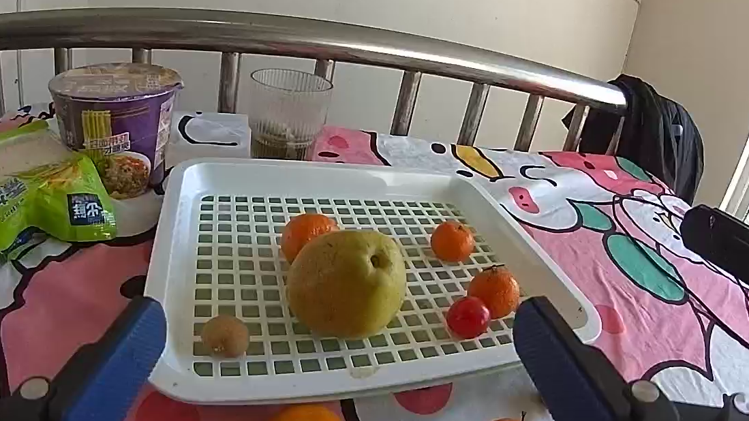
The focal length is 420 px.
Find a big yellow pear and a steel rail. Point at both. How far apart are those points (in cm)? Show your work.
Big yellow pear: at (347, 283), depth ≈ 22.0 cm
Steel rail: at (277, 43), depth ≈ 57.8 cm
Difference across the image ≈ 26.7 cm
Depth difference = 57.8 - 22.0 = 35.8 cm
Distance = sqrt(difference across the image^2 + depth difference^2) = sqrt(26.7^2 + 35.8^2) = 44.7 cm
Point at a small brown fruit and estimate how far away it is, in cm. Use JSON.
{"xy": [224, 334], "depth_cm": 21.4}
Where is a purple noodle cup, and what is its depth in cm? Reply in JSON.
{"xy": [115, 125], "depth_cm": 31.7}
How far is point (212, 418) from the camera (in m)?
0.193
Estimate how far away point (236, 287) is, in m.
0.278
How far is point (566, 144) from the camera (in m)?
0.799
